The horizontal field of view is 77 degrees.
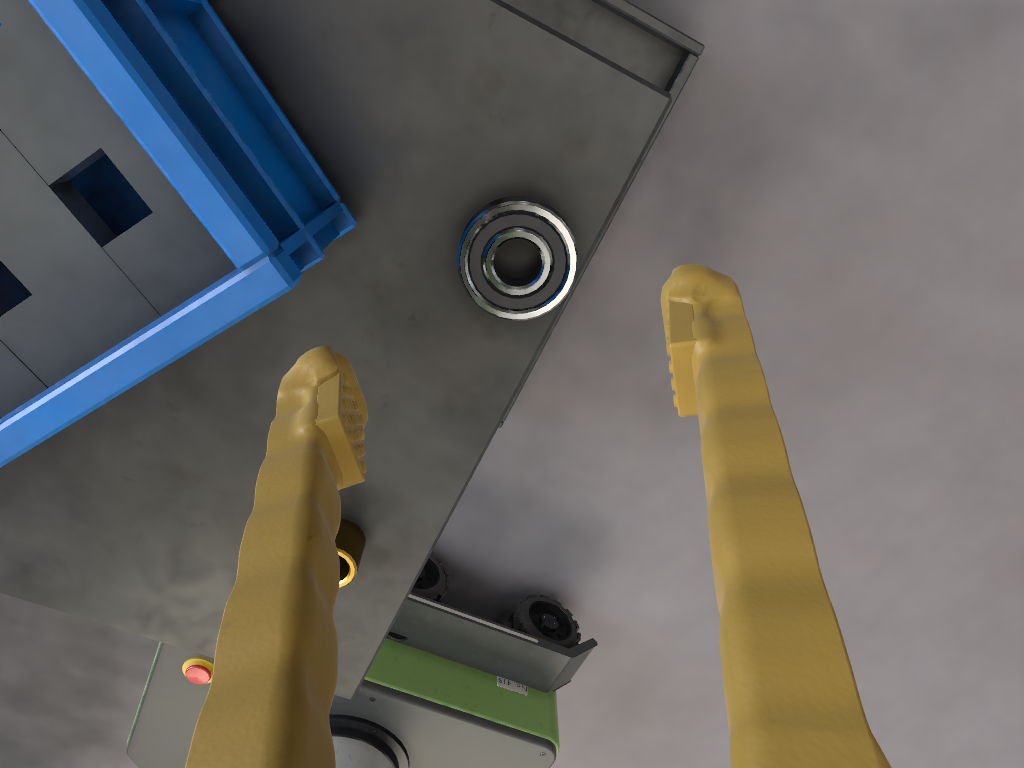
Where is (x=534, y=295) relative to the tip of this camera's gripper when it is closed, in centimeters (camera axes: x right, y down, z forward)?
(1.1, -3.0, 10.7)

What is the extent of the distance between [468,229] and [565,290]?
4.9 cm

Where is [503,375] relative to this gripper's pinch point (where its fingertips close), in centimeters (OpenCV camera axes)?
(-0.3, 0.5, 13.9)

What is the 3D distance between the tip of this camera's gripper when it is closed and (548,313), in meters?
0.13

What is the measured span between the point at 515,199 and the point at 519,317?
0.165 feet

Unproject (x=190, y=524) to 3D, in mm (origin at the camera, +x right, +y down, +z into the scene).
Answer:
(-175, 76, 349)

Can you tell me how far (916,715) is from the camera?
127.3 cm

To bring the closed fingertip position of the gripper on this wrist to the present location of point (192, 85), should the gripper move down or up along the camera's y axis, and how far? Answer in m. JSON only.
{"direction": "up", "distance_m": 0.082}

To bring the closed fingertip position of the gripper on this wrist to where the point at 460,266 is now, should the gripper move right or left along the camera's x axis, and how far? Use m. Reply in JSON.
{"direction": "left", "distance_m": 0.021}

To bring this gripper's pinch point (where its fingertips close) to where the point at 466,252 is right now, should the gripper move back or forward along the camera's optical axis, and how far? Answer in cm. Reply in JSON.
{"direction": "forward", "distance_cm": 9.8}

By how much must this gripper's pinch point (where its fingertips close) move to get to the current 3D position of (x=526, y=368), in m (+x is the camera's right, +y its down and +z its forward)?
(0.008, 0.002, 0.138)

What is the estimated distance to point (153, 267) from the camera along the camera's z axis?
23.6 centimetres

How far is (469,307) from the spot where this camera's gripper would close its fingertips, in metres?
0.13

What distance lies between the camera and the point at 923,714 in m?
1.27

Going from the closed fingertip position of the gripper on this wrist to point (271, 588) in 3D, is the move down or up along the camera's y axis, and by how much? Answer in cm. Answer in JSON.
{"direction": "down", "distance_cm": 3.9}

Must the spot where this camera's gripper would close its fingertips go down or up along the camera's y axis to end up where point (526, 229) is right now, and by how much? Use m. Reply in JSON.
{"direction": "up", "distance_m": 0.055}

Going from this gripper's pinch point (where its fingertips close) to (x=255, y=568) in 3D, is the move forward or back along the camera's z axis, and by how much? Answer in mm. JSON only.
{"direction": "back", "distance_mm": 74}

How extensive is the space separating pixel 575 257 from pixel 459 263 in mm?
49

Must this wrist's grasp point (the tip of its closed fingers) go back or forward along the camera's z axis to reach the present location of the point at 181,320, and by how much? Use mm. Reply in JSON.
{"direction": "forward", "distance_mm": 20}

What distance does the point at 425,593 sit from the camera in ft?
3.25
